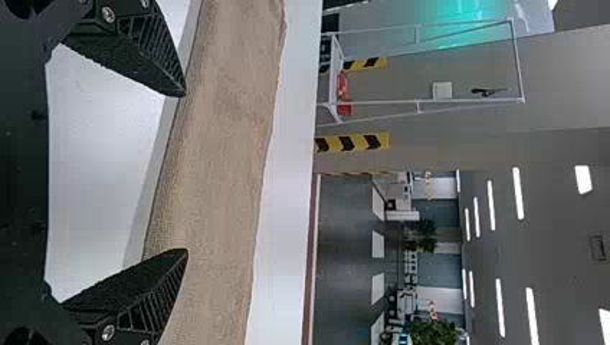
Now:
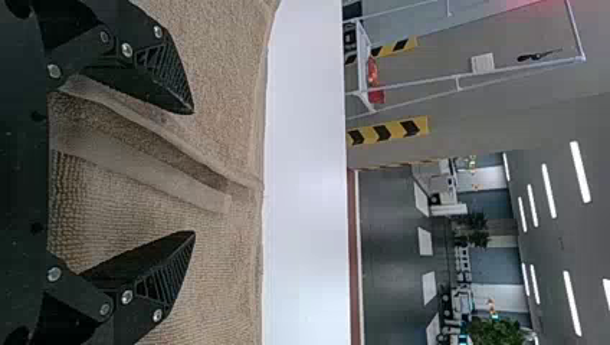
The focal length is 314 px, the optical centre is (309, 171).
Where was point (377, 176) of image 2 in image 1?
[339, 179]
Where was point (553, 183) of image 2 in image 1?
[495, 198]
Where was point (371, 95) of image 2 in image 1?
[340, 108]
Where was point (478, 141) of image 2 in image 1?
[432, 159]
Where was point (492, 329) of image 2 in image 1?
[431, 329]
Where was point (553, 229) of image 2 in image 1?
[491, 240]
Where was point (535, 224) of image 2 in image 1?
[477, 235]
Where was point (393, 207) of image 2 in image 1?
[351, 211]
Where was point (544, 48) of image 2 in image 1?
[493, 85]
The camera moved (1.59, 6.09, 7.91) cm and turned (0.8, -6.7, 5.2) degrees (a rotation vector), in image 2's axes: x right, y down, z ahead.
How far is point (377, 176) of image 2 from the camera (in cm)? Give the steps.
In image 1: (339, 179)
Lens distortion: small
With the camera's turn undone = (339, 179) rotated by (-0.8, 6.7, -5.2) degrees = (377, 179)
Disparity in y = 179 − 176 = 3 px, too small to triangulate
Estimated depth ≈ 410.1 cm
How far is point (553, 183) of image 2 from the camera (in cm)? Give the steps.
In image 1: (495, 198)
Lens distortion: small
With the camera's turn undone = (495, 198) rotated by (-0.8, 6.7, -5.2) degrees = (551, 185)
Disparity in x = 551 − 553 = -2 px, too small to triangulate
Estimated depth ≈ 664.4 cm
